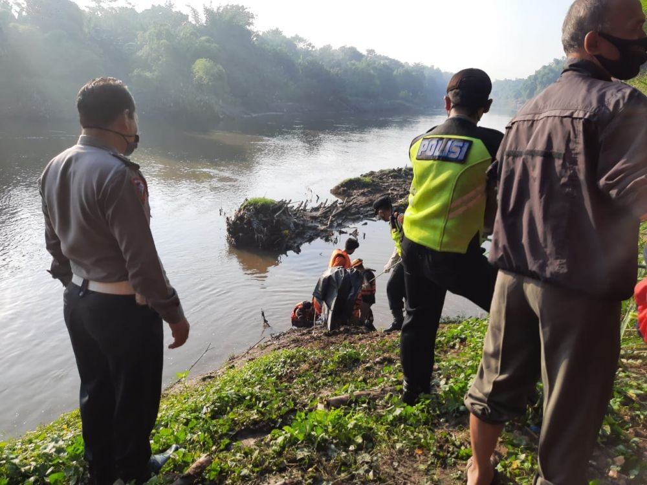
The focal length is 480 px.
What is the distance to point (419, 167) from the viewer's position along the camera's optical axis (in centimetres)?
279

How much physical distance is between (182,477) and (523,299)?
2.08 m

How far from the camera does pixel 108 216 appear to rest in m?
2.29

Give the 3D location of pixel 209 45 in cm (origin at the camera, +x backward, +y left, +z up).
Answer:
(-6231, 1484, 2560)

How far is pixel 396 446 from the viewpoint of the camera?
9.08 ft

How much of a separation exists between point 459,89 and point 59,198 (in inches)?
88.2

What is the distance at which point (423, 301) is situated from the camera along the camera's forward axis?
294cm

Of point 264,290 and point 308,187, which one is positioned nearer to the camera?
point 264,290

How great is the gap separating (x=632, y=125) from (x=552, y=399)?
97cm

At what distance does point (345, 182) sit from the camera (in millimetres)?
21391

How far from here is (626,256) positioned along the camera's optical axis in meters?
1.59

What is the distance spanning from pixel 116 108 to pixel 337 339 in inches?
184

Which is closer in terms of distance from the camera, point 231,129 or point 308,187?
point 308,187

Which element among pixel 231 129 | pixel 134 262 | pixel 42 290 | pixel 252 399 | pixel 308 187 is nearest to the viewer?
pixel 134 262

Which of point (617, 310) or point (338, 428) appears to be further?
point (338, 428)

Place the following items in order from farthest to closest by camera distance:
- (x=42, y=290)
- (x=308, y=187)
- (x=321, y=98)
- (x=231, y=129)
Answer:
(x=321, y=98)
(x=231, y=129)
(x=308, y=187)
(x=42, y=290)

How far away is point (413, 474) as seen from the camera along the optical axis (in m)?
2.55

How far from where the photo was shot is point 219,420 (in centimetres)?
357

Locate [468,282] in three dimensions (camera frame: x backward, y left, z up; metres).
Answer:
(-2.69, -0.81, -0.22)

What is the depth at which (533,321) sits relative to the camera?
1836 millimetres

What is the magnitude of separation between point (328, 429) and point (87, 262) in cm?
168

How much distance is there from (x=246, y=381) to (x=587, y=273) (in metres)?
3.64

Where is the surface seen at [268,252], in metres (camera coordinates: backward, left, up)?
(-13.75, 1.57, -0.29)
